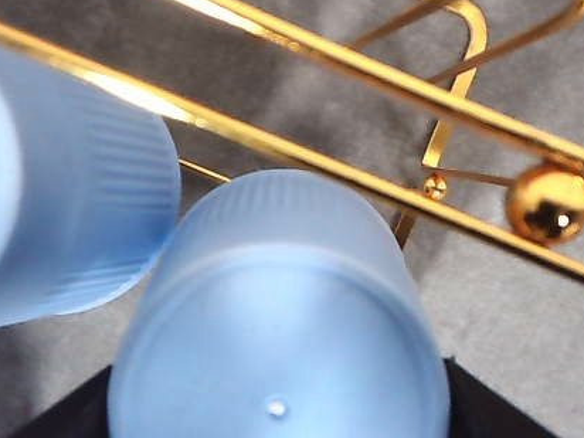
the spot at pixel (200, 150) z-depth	24 cm.
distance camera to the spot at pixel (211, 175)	24 cm.
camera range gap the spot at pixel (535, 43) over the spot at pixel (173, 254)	12 cm.
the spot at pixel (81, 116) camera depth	13 cm.
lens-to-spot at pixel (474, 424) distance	10 cm.
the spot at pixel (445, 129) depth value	23 cm.
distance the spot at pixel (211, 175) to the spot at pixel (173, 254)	13 cm.
